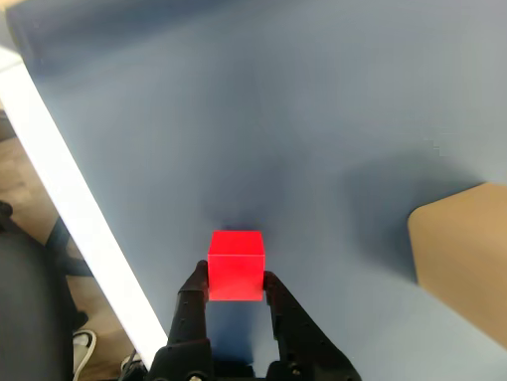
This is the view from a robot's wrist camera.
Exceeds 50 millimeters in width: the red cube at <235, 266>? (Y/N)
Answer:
N
